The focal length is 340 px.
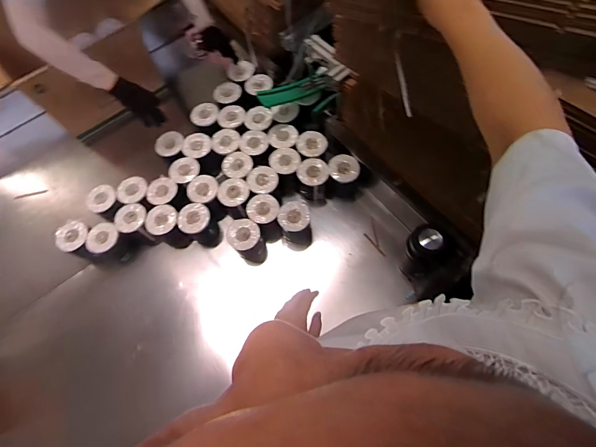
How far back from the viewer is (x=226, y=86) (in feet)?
3.82

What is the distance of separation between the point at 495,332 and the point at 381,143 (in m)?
0.76

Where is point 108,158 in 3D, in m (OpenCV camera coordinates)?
(-0.719, -0.244, 1.282)

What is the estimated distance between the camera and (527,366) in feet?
0.69

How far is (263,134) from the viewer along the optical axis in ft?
3.59

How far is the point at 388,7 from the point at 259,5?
572 mm

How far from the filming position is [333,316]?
1.09m

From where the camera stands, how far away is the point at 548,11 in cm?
47.2

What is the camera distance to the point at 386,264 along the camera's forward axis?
3.400ft

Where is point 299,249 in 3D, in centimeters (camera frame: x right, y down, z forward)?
(0.3, 8.6, 112.0)

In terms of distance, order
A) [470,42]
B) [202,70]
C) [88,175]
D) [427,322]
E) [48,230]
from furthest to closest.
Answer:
[202,70], [88,175], [48,230], [470,42], [427,322]

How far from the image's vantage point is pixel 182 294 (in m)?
1.08

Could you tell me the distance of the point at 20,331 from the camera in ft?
3.50

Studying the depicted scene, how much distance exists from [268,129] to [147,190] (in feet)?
1.40

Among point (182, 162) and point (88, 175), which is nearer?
point (182, 162)

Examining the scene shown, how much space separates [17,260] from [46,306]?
176 millimetres

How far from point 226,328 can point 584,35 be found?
1.08m

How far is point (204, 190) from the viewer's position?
1035 mm

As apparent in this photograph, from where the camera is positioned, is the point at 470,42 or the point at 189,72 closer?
the point at 470,42

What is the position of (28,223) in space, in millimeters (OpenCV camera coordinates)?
(-890, 0, 1114)

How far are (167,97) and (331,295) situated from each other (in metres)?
0.93

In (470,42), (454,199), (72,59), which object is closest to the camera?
(470,42)

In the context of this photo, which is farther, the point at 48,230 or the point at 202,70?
the point at 202,70
